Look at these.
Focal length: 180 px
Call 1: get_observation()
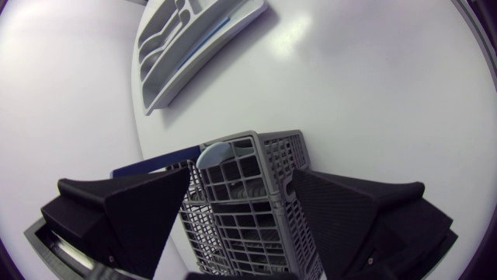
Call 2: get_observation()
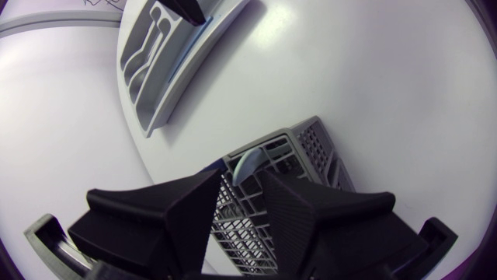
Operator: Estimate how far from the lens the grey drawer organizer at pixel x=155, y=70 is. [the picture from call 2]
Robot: About 32.0 centimetres.
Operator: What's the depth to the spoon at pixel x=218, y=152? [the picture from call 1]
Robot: 13.5 centimetres from the camera.
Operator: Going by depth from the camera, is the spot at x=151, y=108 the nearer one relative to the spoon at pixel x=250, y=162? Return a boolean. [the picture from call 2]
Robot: false
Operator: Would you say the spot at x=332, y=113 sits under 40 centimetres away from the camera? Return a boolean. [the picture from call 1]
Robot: true
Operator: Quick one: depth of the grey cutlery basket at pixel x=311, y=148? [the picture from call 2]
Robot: About 13.8 centimetres.
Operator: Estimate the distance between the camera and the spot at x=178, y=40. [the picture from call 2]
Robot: The spot at x=178, y=40 sits about 29.1 centimetres away.
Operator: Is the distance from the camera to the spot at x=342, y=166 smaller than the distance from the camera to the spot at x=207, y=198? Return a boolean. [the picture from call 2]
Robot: false
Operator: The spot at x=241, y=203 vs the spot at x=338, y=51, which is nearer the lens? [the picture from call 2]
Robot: The spot at x=241, y=203, it seems.
